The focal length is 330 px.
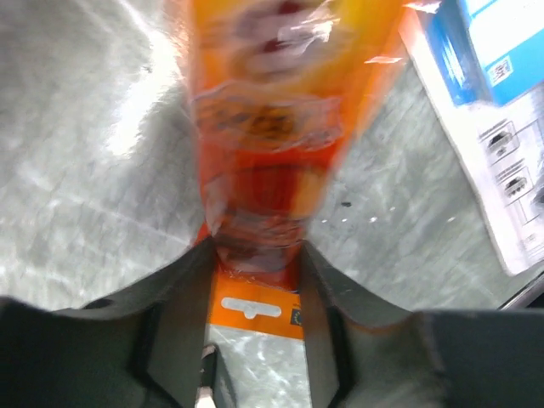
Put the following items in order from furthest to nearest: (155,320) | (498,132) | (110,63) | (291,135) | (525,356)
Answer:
(498,132) > (110,63) > (291,135) > (155,320) > (525,356)

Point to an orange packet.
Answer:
(272,102)

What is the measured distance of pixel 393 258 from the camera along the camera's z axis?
18.6 cm

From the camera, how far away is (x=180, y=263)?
10.9cm

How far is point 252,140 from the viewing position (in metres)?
0.11

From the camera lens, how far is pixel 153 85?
0.440 ft

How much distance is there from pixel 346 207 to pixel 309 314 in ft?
0.26

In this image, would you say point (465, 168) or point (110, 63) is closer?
point (110, 63)

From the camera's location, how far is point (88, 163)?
0.475 ft

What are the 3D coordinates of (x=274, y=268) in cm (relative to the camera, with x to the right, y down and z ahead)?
(0.2, 2.7, 14.4)

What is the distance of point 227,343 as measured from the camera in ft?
0.65

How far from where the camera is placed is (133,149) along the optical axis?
14.4cm

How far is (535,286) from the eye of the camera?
0.677 feet

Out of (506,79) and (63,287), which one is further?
(63,287)

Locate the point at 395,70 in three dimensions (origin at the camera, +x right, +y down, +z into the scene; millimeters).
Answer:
(54, -58, 142)

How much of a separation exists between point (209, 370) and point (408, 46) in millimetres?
189

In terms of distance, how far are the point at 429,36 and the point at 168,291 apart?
13.9cm

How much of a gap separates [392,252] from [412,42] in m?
0.10
